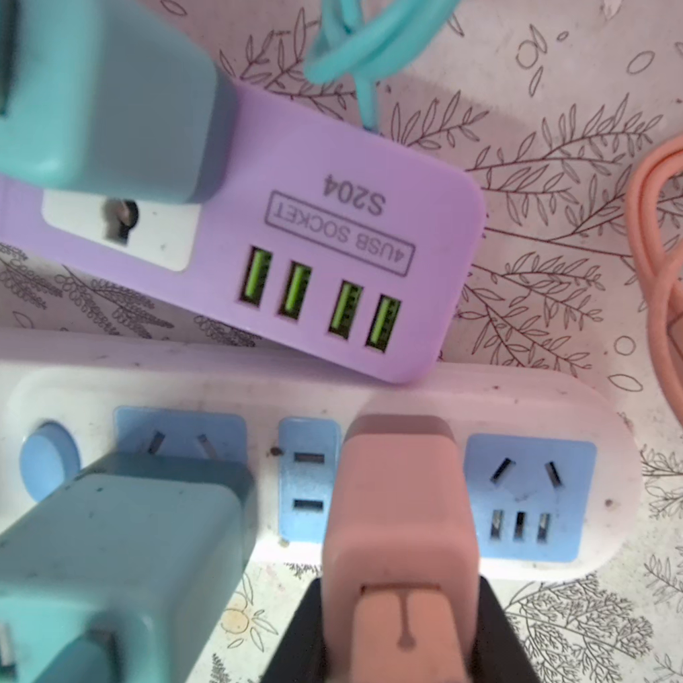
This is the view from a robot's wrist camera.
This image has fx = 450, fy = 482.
How far sideways must you move the gripper to be aligned with the round blue switch near 47,460 in cm?
left 8.8
For this image, determine the depth of the round blue switch near 47,460. In cm, please. Number only.
11.5
